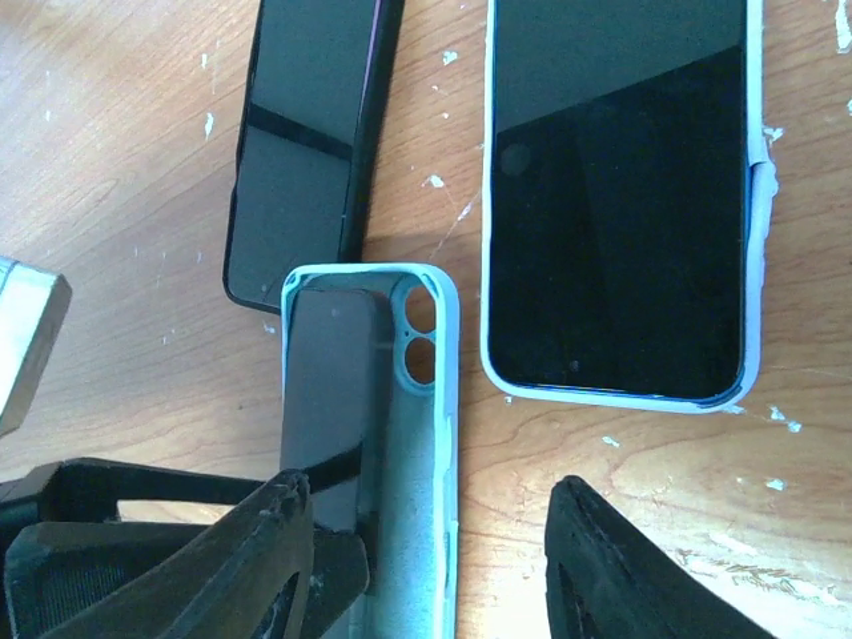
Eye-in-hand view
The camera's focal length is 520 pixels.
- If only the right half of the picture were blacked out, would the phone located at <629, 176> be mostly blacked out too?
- Yes.
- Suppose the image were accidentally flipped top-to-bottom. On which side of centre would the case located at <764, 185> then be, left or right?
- Right.
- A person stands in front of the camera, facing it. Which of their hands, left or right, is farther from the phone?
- Right.
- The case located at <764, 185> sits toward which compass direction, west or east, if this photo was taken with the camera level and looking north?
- East.
